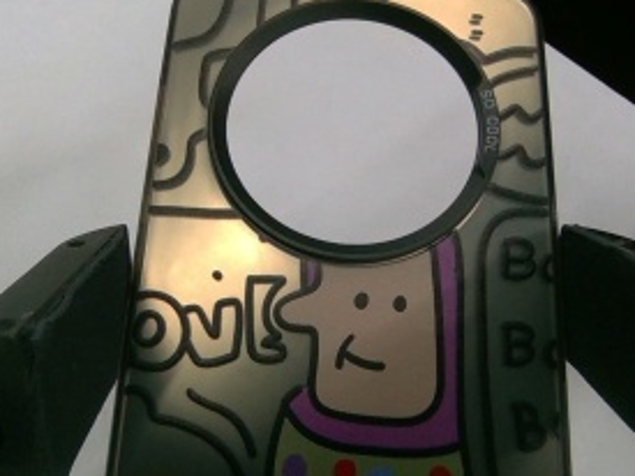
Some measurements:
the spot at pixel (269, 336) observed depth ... 8.2 centimetres
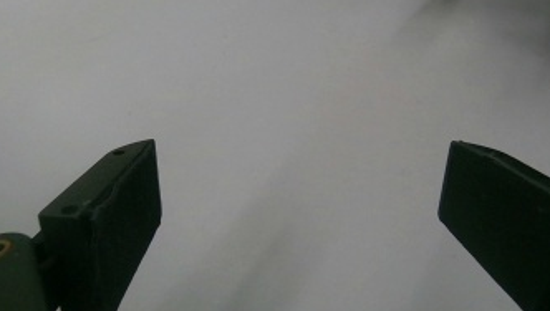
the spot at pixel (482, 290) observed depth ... 18.1 centimetres
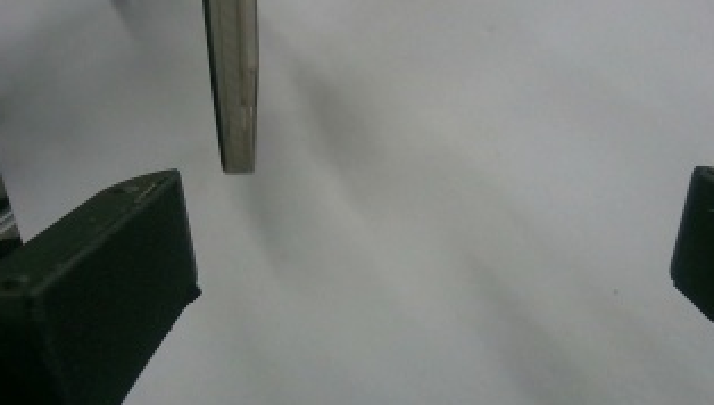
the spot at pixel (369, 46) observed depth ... 25.6 centimetres
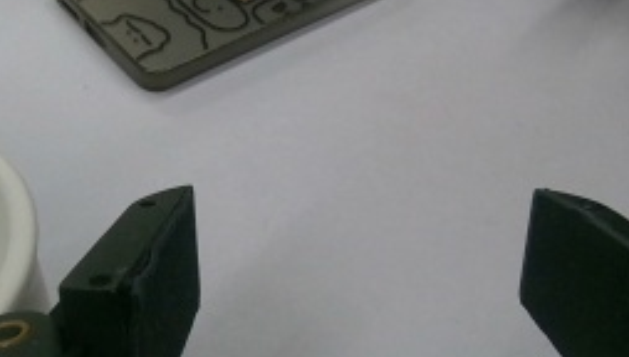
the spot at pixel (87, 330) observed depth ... 7.0 centimetres
